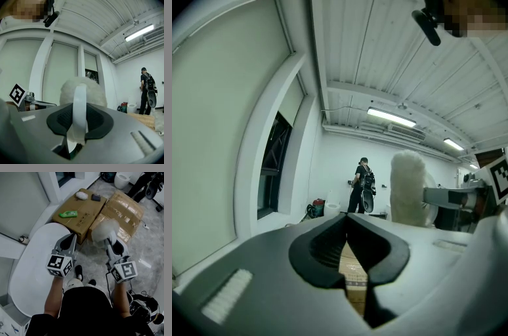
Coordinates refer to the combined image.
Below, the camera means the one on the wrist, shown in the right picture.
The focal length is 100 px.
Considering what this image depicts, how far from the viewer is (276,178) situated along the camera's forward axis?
1.462 metres

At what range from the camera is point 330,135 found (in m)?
3.129

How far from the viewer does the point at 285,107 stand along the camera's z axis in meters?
1.206

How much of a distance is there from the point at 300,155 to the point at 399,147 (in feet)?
10.868

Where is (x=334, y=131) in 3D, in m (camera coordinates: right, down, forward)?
(-0.189, -1.169, 3.061)

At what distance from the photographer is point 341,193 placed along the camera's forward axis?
9.763ft

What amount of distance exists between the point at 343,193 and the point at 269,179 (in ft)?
6.783

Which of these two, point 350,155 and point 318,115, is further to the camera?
point 350,155

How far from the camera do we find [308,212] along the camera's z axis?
2.448 metres

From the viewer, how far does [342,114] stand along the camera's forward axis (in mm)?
2656

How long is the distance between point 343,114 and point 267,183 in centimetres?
251.3

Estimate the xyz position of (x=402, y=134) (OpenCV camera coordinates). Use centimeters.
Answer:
(188.2, -103.2, 255.8)

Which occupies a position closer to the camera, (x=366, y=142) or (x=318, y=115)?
(x=318, y=115)

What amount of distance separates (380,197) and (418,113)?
8.590ft

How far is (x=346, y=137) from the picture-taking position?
3154 millimetres

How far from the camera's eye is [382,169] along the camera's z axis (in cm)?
312.9

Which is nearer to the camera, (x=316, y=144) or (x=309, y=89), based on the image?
(x=309, y=89)
